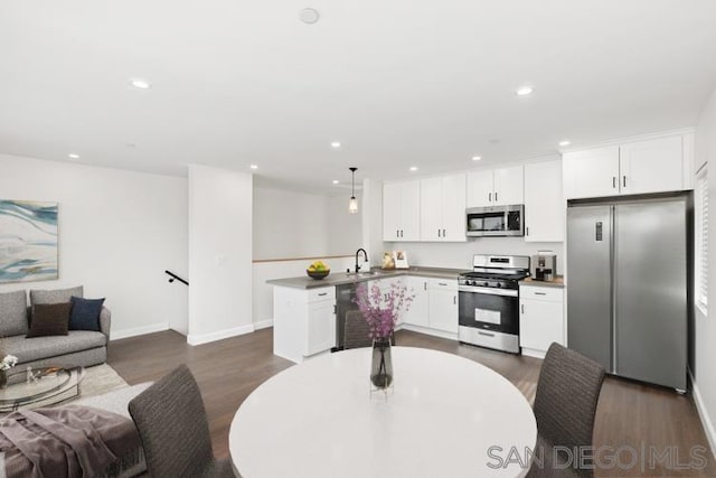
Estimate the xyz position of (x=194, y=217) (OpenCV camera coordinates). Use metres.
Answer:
(-2.24, -0.29, 4.64)

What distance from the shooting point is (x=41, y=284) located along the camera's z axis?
14.3 ft

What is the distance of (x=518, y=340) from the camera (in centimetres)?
420

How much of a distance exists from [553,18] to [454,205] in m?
3.68

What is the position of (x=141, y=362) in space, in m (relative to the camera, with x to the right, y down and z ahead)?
(-2.57, 1.46, 4.04)

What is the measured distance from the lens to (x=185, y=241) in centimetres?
566

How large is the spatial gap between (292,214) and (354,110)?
4.94m

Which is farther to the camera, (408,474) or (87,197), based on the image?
(87,197)

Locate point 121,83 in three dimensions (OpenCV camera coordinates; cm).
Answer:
(-155, -102, 223)

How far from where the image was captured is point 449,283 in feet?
15.9

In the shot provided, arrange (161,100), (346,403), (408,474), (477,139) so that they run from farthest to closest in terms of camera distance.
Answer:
1. (477,139)
2. (161,100)
3. (346,403)
4. (408,474)

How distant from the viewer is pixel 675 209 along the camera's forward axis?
3.14 meters

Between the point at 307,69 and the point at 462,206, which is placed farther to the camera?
the point at 462,206

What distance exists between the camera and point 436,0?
4.80 feet

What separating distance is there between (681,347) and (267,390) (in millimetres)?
3724

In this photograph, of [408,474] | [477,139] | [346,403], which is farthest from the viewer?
[477,139]

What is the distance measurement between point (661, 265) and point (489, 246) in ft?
6.95

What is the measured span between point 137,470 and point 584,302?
4122 millimetres

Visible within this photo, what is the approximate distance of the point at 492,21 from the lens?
63.4 inches

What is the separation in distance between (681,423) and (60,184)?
7.06 metres

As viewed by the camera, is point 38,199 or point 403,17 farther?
point 38,199

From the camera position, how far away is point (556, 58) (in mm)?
1934

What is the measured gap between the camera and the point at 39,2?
4.84 ft
